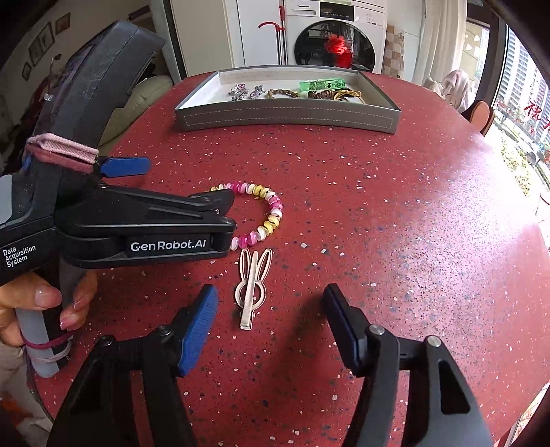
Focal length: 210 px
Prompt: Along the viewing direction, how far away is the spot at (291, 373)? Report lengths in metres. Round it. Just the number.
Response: 0.10

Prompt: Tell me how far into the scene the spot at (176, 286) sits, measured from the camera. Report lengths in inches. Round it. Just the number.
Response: 5

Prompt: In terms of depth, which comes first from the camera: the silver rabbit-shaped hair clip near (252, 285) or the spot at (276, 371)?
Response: spot at (276, 371)

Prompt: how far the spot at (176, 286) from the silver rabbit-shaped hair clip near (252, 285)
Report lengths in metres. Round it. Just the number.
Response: 0.05

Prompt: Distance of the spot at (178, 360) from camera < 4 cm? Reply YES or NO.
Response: NO

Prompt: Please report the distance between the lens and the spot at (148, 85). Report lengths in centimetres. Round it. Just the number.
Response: 71

